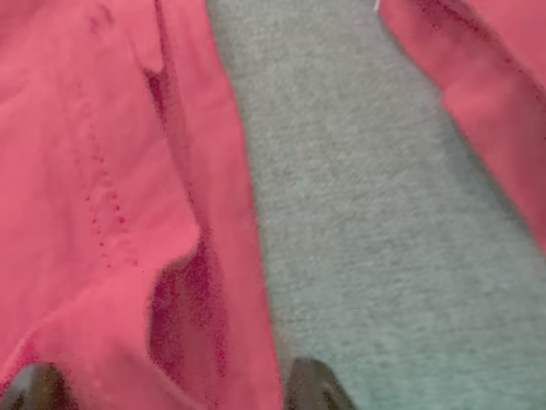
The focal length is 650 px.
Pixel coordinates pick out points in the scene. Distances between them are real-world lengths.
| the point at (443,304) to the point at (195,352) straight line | 4.2 centimetres. |
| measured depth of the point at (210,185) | 12.7 centimetres. |
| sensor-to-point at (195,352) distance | 10.3 centimetres. |
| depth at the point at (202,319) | 10.7 centimetres. |
